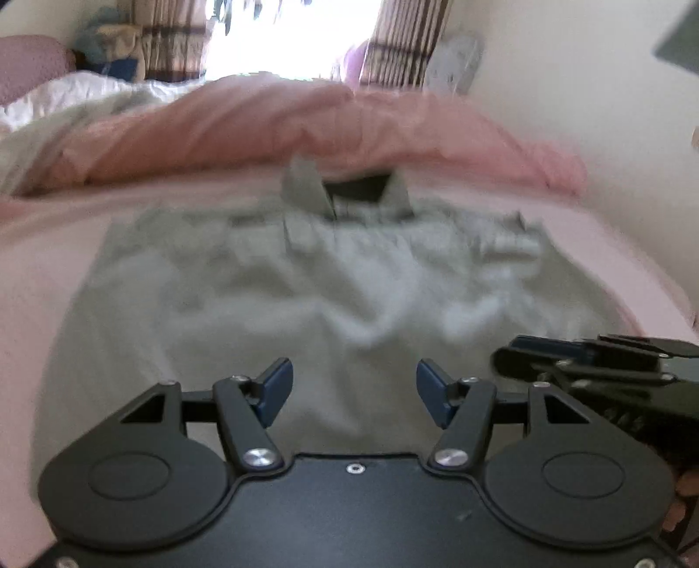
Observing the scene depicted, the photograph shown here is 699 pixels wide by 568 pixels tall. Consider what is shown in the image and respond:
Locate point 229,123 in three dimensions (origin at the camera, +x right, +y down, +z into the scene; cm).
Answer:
(-19.8, -25.3, 44.2)

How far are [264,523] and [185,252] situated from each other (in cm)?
26.5

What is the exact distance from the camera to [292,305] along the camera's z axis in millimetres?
231

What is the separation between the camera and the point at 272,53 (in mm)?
2274

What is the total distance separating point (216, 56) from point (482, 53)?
75.54 inches

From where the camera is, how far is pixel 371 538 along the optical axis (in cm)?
3.9

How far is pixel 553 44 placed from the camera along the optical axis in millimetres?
1162

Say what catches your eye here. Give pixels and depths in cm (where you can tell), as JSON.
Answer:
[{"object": "rumpled pink duvet", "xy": [306, 131], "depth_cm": 52.0}, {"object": "large grey collared shirt", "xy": [341, 280], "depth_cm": 26.3}, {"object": "pink sheet", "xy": [39, 271]}]

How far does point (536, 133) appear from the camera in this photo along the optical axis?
4.795 ft

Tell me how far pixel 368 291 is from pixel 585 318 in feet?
0.771

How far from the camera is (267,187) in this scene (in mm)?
437

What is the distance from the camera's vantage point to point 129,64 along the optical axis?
4.028 feet

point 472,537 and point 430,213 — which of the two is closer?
point 472,537

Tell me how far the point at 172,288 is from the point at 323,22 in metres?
2.945

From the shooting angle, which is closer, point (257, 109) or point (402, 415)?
point (402, 415)

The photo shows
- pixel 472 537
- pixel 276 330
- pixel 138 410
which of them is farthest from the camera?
pixel 276 330

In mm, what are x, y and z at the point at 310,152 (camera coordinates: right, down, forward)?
(-77, -234, 545)

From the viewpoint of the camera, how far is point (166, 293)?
0.214 m
